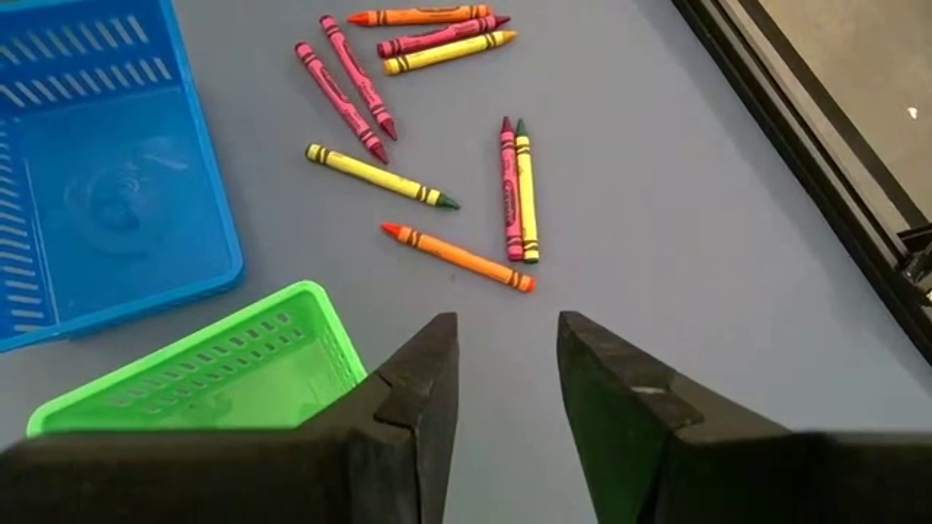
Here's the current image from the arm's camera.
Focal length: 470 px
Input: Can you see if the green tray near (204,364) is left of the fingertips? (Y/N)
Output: Y
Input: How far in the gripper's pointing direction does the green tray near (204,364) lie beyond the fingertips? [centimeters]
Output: approximately 7.8cm
